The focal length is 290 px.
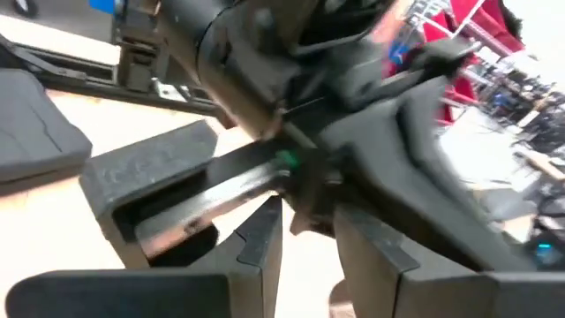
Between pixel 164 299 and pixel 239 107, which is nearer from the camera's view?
pixel 164 299

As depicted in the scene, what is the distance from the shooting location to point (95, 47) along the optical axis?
50.9 cm

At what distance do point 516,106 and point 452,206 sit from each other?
4.707 metres

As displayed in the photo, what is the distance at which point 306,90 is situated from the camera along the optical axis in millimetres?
100

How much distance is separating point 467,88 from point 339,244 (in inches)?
148.77

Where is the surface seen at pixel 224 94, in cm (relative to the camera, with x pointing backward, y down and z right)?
(-11.9, -2.7, -2.5)

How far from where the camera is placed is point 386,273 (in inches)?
2.59

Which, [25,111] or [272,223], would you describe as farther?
[25,111]

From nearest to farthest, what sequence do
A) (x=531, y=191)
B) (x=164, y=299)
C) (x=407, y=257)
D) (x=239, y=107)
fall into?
(x=164, y=299)
(x=407, y=257)
(x=239, y=107)
(x=531, y=191)

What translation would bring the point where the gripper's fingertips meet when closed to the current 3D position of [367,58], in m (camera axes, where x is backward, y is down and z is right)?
(-0.005, -0.059, 0.023)

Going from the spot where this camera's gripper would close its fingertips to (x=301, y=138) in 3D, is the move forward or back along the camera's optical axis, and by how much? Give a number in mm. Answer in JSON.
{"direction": "back", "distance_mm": 19}

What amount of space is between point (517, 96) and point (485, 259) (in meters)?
4.626

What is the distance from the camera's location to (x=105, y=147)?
0.361 m

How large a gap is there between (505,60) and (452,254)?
12.667 ft

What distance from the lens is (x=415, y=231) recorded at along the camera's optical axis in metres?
0.089

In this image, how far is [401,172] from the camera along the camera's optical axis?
8.9 centimetres

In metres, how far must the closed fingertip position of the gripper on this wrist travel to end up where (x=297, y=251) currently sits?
0.280

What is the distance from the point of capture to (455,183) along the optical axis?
9.2 centimetres

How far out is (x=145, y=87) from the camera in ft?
1.446

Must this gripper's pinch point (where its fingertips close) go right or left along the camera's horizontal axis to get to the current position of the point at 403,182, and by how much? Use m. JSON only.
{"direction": "right", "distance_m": 0.027}

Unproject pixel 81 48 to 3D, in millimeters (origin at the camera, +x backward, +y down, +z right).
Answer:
(-486, -193, -347)

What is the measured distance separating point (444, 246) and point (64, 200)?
33.6 centimetres

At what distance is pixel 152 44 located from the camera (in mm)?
385

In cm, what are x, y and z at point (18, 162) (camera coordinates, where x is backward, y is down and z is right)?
(-25.6, 0.1, -24.0)

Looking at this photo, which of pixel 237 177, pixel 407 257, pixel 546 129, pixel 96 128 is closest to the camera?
pixel 407 257

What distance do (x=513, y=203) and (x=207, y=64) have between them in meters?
2.920

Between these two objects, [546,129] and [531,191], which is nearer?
[531,191]
